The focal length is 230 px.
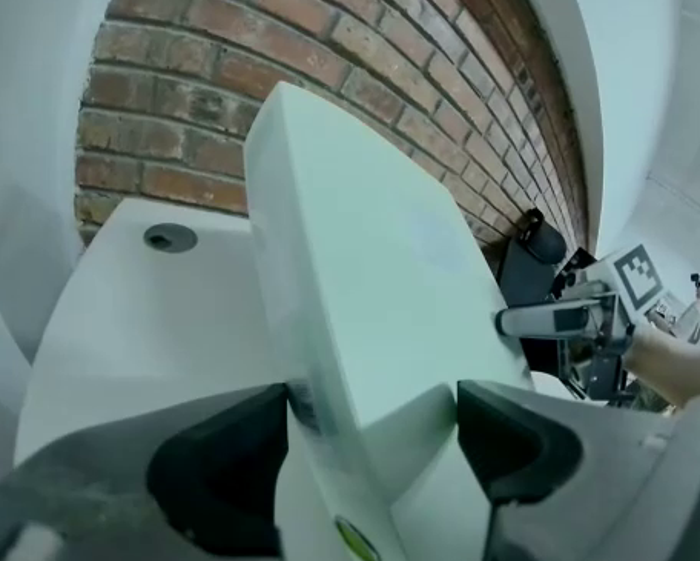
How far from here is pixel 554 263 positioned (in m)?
0.826

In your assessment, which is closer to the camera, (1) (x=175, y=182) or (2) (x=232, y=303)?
(2) (x=232, y=303)

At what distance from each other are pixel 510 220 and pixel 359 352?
2.990ft

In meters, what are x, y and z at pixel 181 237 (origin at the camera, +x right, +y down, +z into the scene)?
(-0.214, -0.052, 0.260)

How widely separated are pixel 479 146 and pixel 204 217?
0.595 meters

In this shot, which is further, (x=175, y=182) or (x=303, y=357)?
(x=175, y=182)

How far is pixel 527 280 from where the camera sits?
78.5cm

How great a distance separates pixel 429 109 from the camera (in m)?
0.357

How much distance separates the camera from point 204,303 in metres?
0.210

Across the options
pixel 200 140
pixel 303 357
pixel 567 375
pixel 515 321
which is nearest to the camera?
pixel 303 357

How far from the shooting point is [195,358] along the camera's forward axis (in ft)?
0.543

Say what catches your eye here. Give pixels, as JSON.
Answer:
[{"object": "slab", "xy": [363, 251]}]

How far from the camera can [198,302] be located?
0.208 meters

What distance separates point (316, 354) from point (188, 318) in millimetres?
177

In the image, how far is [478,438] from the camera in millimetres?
65

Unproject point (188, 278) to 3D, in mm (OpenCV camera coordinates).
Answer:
(-171, 0, 220)

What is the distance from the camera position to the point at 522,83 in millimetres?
365

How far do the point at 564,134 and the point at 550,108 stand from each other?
188mm
